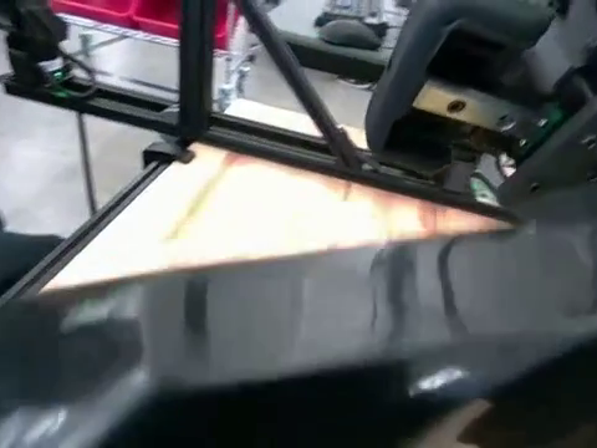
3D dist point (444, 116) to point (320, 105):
38.1 cm
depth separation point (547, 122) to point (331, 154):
42.8 cm
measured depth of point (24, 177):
184.7 cm
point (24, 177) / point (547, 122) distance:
215.7 cm
